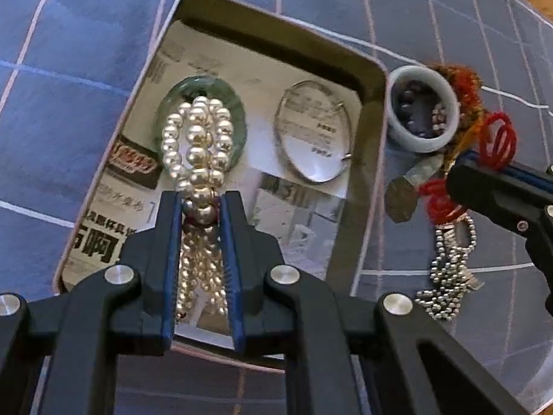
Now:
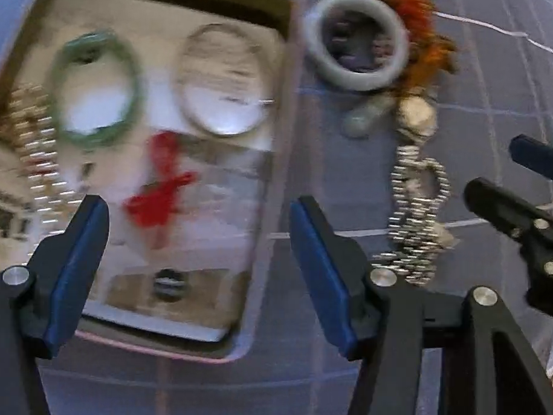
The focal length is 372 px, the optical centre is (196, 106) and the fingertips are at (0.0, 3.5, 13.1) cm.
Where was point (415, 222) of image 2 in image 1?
[450, 266]
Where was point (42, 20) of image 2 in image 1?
[157, 55]
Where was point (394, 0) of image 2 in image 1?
[449, 74]
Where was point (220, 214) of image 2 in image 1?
[304, 251]
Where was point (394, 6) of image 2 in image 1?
[449, 79]
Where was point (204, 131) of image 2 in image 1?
[299, 178]
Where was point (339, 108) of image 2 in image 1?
[401, 166]
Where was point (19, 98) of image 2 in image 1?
[131, 128]
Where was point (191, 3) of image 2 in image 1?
[288, 58]
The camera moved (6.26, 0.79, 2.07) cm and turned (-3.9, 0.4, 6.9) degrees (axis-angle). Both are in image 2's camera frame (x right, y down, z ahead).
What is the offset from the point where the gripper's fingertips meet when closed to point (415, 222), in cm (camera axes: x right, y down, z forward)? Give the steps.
Match in image 1: (450, 266)
Lens distortion: too large to triangulate
Estimated depth ≈ 20.5 cm
Right of the camera ≈ 14.3 cm
Down from the camera ≈ 7.7 cm
From the fingertips = (right, down, depth) − fingertips = (14.3, 7.7, 20.5) − (0.0, 3.5, 13.1) = (14.3, 4.2, 7.4) cm
Between the fingers? no
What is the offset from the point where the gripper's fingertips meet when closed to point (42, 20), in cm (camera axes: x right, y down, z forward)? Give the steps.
Match in image 1: (157, 55)
Lens distortion: too large to triangulate
Estimated depth ≈ 21.7 cm
Right of the camera ≈ -9.8 cm
Down from the camera ≈ -5.4 cm
From the fingertips = (right, down, depth) − fingertips = (-9.8, -5.4, 21.7) − (0.0, 3.5, 13.1) = (-9.8, -8.9, 8.6) cm
Between the fingers? no
